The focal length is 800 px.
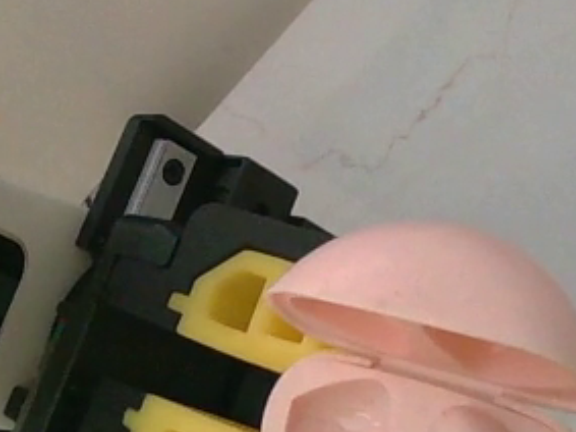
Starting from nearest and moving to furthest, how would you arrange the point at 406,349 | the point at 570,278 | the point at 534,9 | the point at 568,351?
the point at 568,351 → the point at 406,349 → the point at 570,278 → the point at 534,9

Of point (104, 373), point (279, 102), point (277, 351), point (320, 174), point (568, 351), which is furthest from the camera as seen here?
point (279, 102)

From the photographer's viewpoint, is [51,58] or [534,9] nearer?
[534,9]

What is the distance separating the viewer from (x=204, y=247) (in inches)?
6.04

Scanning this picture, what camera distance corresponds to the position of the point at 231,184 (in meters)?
0.19

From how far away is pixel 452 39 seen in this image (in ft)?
1.57

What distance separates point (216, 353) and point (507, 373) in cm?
7.8

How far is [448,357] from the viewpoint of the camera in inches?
4.45

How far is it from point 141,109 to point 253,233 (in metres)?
0.58

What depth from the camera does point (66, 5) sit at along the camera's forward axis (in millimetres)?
636

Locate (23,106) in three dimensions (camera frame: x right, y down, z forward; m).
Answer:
(-0.222, -0.091, 0.672)

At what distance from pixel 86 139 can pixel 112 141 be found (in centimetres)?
2.3

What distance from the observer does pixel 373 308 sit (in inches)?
4.04

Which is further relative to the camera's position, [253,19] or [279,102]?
[253,19]

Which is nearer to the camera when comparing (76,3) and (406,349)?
(406,349)

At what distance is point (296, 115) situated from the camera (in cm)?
56.1

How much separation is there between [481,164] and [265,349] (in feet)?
0.98

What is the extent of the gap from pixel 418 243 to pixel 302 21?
0.54 meters

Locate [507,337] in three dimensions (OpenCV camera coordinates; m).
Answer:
(0.026, 0.014, 0.095)

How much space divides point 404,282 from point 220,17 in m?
0.61

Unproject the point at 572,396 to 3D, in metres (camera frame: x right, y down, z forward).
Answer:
(0.036, 0.023, 0.100)

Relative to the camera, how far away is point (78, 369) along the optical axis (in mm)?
161

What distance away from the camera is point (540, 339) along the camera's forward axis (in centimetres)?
9.4
